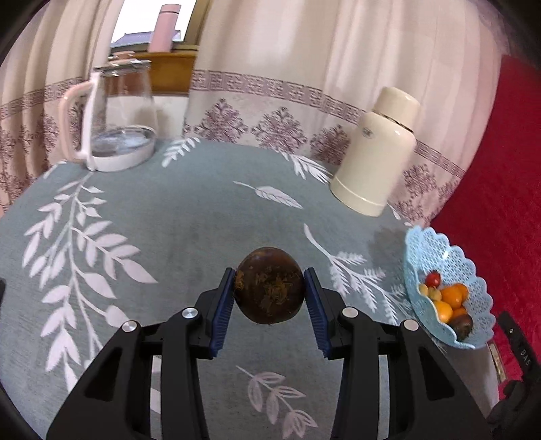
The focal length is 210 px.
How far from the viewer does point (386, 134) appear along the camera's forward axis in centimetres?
28.9

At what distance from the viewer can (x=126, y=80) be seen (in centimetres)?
21.7

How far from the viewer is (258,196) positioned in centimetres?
30.9

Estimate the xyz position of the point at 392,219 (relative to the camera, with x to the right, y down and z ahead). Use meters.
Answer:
(0.257, -0.005, 0.379)

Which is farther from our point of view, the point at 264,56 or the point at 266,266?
the point at 264,56

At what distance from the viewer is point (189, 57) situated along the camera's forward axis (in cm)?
36.9

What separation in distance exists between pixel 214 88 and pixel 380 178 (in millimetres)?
401

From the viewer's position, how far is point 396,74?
0.421m

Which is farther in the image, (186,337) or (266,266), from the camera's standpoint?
(266,266)

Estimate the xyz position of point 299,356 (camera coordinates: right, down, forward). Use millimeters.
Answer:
(25, 109, 142)

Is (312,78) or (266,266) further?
(312,78)

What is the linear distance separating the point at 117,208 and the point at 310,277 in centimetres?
24.1

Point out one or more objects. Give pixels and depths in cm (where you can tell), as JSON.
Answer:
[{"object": "round worktop", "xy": [189, 217], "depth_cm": 23.7}, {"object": "round dark-brown fruit", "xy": [269, 286], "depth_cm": 10.4}, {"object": "pale-blue lattice basket", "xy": [436, 257], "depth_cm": 26.8}, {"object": "glass kettle", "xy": [115, 118]}, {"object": "cream flask", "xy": [375, 152], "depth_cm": 31.3}]

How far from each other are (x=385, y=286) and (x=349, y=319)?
20.1cm

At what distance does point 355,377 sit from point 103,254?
0.736 ft

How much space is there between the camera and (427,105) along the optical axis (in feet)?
1.611

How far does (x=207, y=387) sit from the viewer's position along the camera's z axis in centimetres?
10.7

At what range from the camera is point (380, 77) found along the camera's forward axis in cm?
43.2
